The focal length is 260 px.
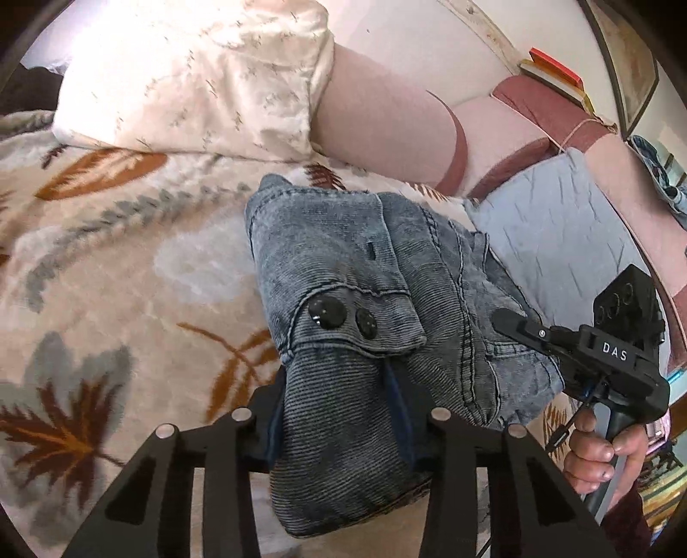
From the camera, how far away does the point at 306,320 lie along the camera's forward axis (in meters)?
0.100

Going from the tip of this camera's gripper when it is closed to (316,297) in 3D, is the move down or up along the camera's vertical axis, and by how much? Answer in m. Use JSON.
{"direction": "up", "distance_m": 0.033}

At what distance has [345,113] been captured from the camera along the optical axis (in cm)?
36.1

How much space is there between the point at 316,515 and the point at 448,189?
2.131 feet

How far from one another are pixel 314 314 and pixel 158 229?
16.2 centimetres

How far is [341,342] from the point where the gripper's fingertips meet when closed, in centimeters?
3.7

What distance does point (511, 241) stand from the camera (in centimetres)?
48.6

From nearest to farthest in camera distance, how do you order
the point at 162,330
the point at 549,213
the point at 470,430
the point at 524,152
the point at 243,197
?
the point at 470,430
the point at 162,330
the point at 243,197
the point at 549,213
the point at 524,152

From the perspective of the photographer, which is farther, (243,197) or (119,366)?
(243,197)

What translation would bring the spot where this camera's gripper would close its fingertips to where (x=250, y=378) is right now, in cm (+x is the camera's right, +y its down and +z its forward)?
(-5.3, 1.6, 1.5)

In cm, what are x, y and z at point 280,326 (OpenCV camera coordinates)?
(-2.4, 1.3, 10.5)

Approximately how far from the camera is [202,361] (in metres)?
0.136

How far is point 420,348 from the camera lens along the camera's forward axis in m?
0.119

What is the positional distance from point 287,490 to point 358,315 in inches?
2.90

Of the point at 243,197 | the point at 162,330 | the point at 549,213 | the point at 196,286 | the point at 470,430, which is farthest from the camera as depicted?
the point at 549,213

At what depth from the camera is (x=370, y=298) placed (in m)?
0.118

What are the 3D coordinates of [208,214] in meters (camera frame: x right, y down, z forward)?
(-0.114, -0.069, 0.202)

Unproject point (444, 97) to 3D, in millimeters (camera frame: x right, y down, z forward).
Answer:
(332, -620, 611)

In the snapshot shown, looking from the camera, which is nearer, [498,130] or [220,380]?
[220,380]

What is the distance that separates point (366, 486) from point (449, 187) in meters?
0.635

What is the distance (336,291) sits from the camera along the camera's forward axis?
0.107 meters

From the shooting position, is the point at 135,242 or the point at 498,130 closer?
the point at 135,242

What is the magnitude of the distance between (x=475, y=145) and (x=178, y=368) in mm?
787

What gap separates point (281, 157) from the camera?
0.986 feet

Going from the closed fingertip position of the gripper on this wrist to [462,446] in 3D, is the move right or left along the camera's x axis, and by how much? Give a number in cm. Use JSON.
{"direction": "right", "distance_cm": 3.4}

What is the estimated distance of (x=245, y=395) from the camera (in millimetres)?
138

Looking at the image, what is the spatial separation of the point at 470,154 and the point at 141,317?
30.21 inches
